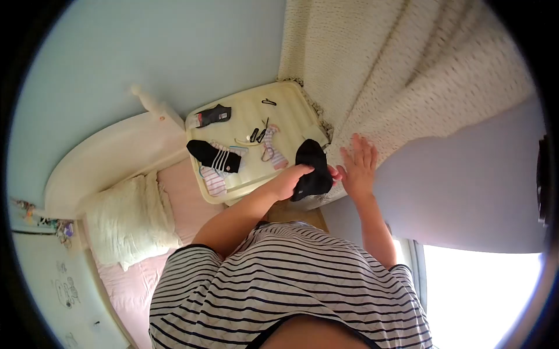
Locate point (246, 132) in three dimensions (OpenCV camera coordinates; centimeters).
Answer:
(-13.3, -19.7, 71.0)

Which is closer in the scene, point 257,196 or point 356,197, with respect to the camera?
point 257,196

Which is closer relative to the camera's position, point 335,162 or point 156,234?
point 335,162

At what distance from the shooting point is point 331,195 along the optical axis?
0.61 meters

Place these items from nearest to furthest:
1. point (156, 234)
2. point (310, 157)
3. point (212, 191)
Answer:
point (310, 157)
point (212, 191)
point (156, 234)

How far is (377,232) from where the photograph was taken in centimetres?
35.6

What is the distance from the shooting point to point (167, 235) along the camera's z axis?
0.84 metres

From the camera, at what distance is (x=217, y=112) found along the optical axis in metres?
0.71

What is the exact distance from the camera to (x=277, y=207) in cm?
126.0

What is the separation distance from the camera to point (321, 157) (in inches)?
12.99

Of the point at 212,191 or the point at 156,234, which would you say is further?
the point at 156,234

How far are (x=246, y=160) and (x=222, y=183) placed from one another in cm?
12.8

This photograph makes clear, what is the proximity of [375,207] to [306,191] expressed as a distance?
176 mm

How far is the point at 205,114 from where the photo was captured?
70.7 centimetres

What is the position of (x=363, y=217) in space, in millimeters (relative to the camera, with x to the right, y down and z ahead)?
(205, 92, 392)

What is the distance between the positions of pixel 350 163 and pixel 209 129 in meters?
0.59

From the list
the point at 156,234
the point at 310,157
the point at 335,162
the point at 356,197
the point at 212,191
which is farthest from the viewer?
the point at 156,234

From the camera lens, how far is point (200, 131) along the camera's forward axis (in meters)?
0.70

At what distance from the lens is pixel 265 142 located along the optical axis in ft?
2.26

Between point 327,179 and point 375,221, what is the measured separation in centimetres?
16.1

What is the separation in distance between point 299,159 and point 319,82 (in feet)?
1.33

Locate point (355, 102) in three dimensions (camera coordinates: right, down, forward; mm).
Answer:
(181, -184, 368)

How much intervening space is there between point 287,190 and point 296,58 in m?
0.56
